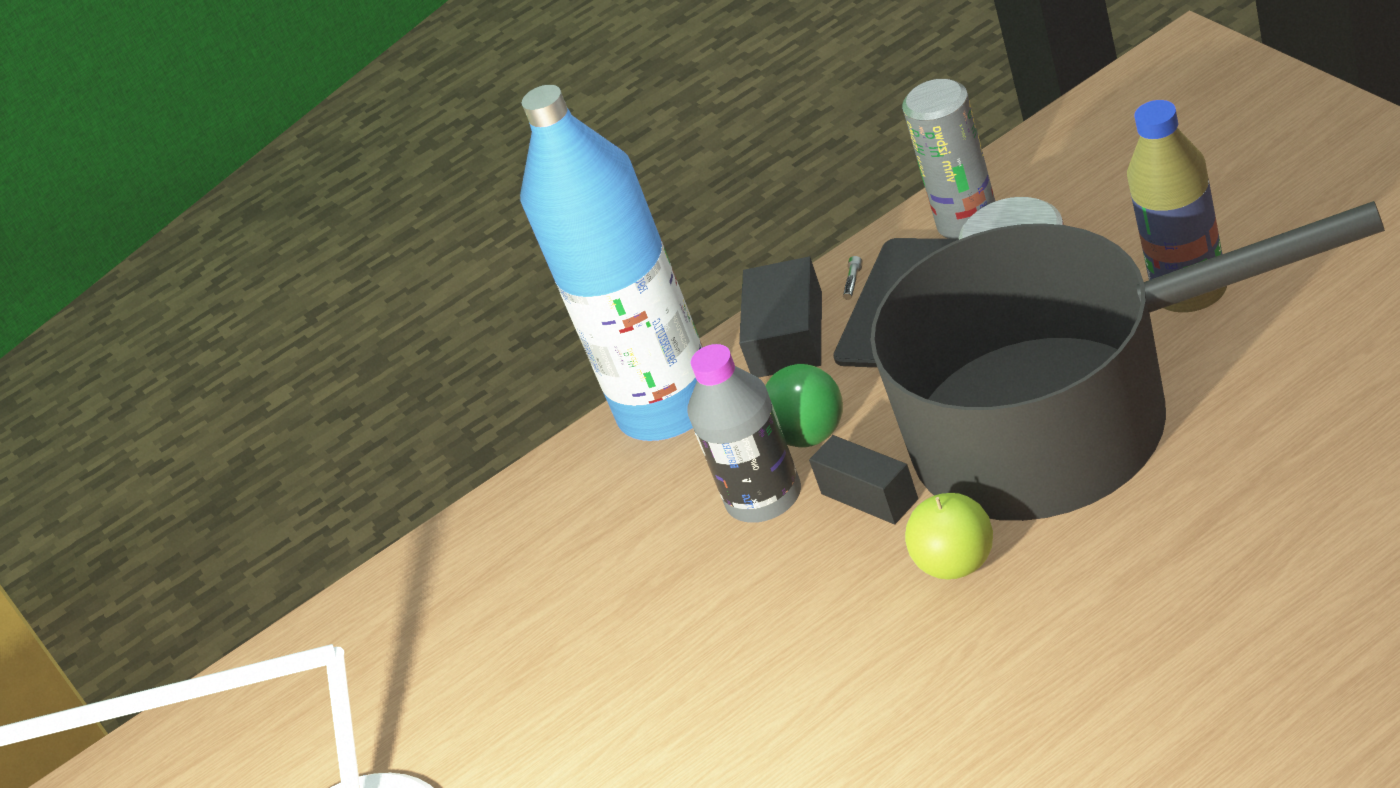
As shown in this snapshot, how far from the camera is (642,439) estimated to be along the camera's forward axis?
1826 millimetres

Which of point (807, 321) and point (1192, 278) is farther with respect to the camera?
point (807, 321)

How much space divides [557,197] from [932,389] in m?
0.330

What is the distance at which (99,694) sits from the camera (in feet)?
10.517

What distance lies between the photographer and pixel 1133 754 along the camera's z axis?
4.793 feet

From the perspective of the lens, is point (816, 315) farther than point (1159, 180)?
Yes

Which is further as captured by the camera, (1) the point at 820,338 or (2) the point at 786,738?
(1) the point at 820,338

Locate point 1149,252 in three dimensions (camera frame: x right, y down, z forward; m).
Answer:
(0.342, -0.108, 1.729)

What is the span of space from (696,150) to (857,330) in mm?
1966

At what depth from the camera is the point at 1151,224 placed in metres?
1.703

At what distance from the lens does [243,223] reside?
4007 millimetres

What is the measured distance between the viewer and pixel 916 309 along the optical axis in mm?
1718

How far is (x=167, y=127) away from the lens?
401.7 cm

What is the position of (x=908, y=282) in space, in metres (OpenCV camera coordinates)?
(0.156, -0.084, 1.702)

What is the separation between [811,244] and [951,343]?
1.743 metres

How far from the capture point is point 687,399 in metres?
1.804

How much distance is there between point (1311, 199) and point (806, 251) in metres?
1.706

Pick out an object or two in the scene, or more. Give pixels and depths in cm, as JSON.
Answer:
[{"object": "can", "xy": [948, 153], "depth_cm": 183.0}, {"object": "box", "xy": [781, 316], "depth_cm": 182.5}]
